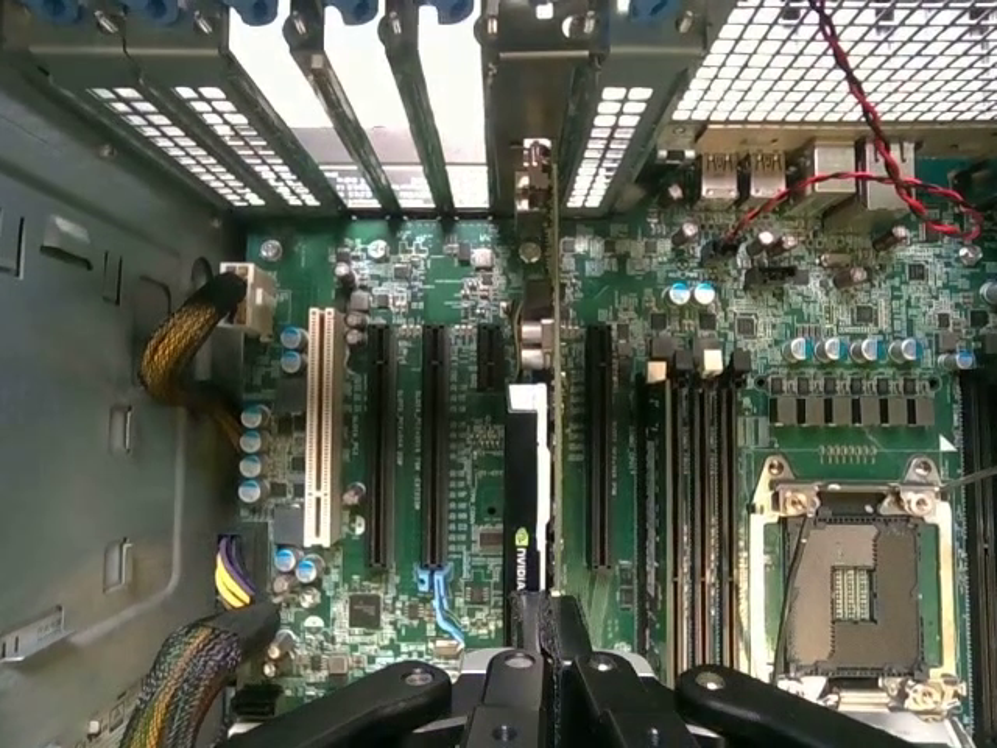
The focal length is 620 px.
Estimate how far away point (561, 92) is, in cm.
14.7
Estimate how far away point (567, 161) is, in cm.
18.5
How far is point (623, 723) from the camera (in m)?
0.087
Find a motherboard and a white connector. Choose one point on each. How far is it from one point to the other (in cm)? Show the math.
Motherboard: pixel (750, 405), depth ≈ 23.3 cm
White connector: pixel (254, 312), depth ≈ 21.7 cm
Offset in the image plane ≈ 18.6 cm
Depth offset = 23.3 - 21.7 = 1.6 cm
Straight-line distance = √(offset in the image plane² + depth offset²) = √(18.6² + 1.6²) = 18.7 cm
